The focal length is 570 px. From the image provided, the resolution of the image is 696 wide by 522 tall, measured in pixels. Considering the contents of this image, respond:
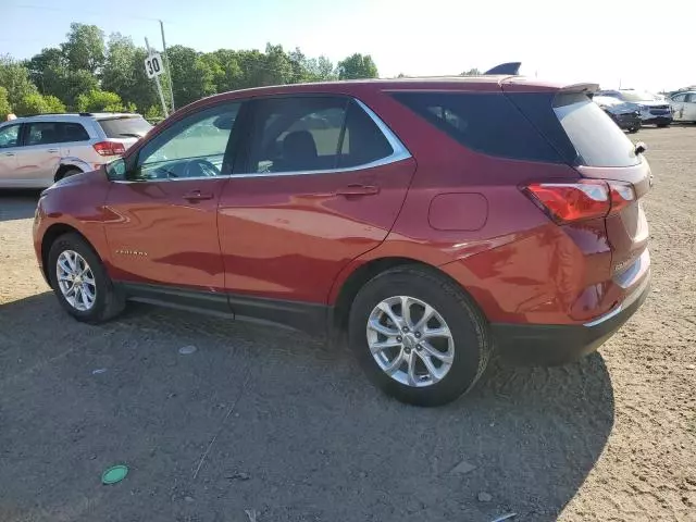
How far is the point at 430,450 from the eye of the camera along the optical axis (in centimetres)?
284

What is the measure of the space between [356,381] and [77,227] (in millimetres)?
2608

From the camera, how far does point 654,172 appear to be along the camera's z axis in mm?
11820

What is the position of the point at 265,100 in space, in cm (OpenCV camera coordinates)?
(-53, -103, 368)

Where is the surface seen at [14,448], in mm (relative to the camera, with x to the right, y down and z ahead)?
(-1740, 979, 2988)

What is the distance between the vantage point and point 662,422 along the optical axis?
9.71 feet

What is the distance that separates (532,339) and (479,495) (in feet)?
2.59

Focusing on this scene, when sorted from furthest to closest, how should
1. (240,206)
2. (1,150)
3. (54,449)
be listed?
(1,150), (240,206), (54,449)

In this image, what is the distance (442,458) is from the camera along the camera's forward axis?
278 centimetres

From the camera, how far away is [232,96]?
381cm

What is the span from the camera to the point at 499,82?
9.85 feet

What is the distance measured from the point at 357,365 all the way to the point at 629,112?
81.7 ft

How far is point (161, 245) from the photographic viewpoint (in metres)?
4.07

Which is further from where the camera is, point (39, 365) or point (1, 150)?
point (1, 150)

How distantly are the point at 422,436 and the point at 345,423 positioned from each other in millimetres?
430

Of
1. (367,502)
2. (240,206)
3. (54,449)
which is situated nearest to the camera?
(367,502)

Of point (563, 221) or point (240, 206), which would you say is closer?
point (563, 221)

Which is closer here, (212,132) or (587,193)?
(587,193)

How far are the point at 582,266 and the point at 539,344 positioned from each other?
0.44 meters

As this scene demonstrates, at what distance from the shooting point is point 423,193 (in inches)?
115

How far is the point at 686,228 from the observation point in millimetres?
6785

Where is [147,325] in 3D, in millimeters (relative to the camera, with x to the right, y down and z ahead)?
(-1614, 521, 4605)

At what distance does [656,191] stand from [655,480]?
26.5ft
